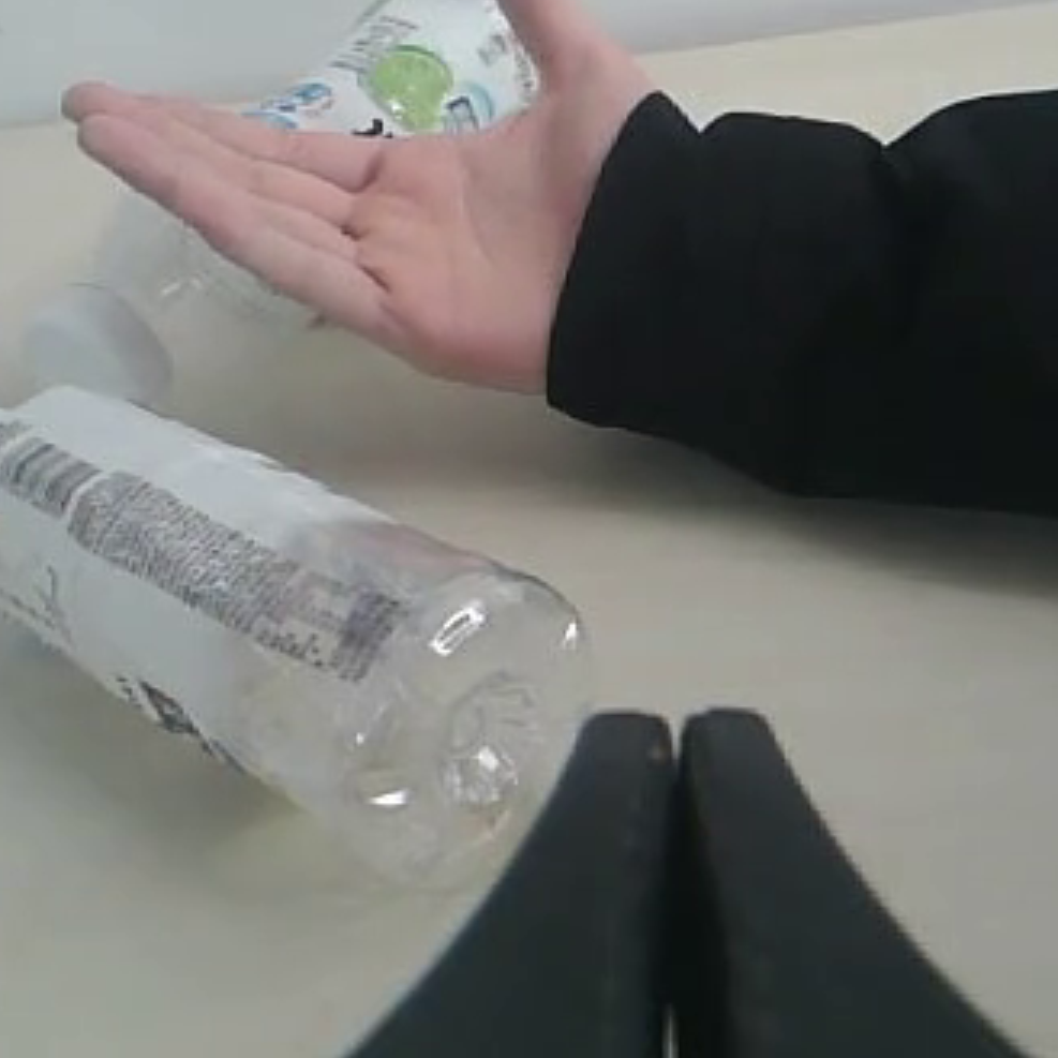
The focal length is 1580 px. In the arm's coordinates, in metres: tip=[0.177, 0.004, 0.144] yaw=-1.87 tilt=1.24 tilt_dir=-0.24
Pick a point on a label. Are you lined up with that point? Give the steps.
Label: at (127, 532)
Going straight down, the gripper lands: below the image
Gap right in the image ≈ -0.137 m
Gap up in the image ≈ 0.172 m
Image right, in the arm's axes = (cos(yaw), sin(yaw)) = (cos(-1.87), sin(-1.87)) = (-0.295, -0.956)
Image up, in the arm's axes = (-sin(yaw), cos(yaw)) = (0.956, -0.295)
Move = gap right · image right + gap up · image up = -0.137 · (-0.295, -0.956) + 0.172 · (0.956, -0.295) = (0.205, 0.080) m
Target = tip + move = (0.177, 0.004) + (0.205, 0.080) = (0.382, 0.084) m
Length of the move = √(0.205² + 0.080²) = 0.220 m
Lined up (within 0.02 m)? 0.220 ≥ 0.02, so no
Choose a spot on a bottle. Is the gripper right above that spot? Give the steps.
Bottle: at (390, 676)
Going straight down, the gripper lands: below the image
Gap right in the image ≈ -0.071 m
Gap up in the image ≈ 0.121 m
Image right, in the arm's axes = (cos(yaw), sin(yaw)) = (cos(-1.87), sin(-1.87)) = (-0.295, -0.956)
Image up, in the arm's axes = (-sin(yaw), cos(yaw)) = (0.956, -0.295)
Move = gap right · image right + gap up · image up = -0.071 · (-0.295, -0.956) + 0.121 · (0.956, -0.295) = (0.137, 0.032) m
Target = tip + move = (0.177, 0.004) + (0.137, 0.032) = (0.314, 0.036) m
Length of the move = √(0.137² + 0.032²) = 0.141 m
Lined up (within 0.02 m)? 0.141 ≥ 0.02, so no
